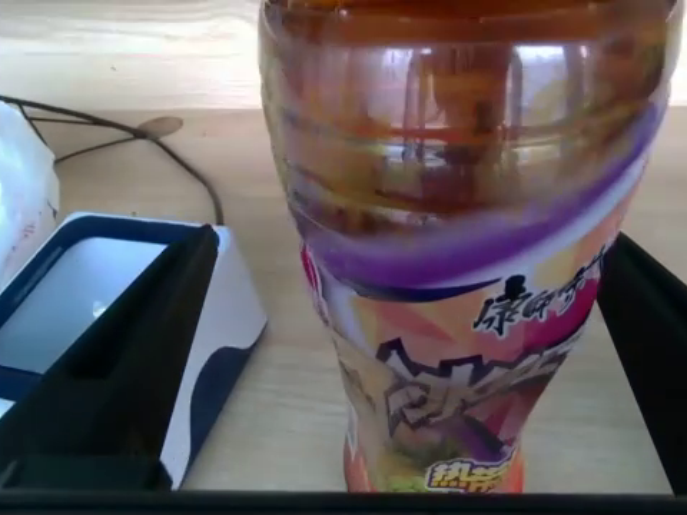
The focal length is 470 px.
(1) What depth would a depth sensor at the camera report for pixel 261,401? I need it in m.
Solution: 0.227
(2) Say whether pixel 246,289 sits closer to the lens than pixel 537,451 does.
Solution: nope
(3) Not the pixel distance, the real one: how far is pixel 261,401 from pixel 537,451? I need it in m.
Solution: 0.126
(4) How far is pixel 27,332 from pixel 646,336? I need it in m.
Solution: 0.215
